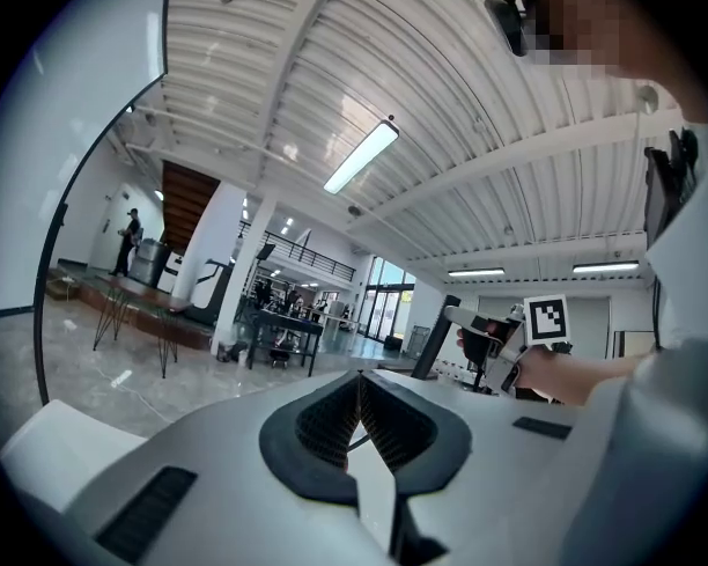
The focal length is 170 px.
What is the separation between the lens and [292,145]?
1.829 meters

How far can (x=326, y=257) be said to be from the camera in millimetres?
5218

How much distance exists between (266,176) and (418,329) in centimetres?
511.0

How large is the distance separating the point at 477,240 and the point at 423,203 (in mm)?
1292

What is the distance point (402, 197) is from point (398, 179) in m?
0.247

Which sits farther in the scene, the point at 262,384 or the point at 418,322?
the point at 418,322

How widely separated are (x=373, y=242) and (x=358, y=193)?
4.530 ft

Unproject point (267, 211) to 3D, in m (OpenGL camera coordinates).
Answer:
(-1.448, 1.206, -2.652)

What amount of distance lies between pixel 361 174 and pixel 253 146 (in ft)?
4.593

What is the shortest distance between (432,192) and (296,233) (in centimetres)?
442.2

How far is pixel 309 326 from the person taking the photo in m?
2.676

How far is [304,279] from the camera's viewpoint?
18.104 ft

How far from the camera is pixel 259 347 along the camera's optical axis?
2321mm

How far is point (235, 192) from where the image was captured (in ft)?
9.904

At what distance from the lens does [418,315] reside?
4.894 metres

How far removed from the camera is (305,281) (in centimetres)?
555.1

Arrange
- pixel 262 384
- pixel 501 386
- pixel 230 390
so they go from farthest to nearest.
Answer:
pixel 262 384
pixel 230 390
pixel 501 386

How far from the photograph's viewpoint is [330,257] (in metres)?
5.346

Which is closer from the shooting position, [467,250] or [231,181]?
[231,181]

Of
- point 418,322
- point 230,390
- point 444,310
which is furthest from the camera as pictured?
point 418,322

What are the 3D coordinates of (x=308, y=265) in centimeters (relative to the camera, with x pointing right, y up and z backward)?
(-137.0, 52.2, -512.7)

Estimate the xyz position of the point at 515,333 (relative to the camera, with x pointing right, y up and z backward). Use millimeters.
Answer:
(217, -69, -178)

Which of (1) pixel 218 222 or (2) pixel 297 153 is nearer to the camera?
(2) pixel 297 153
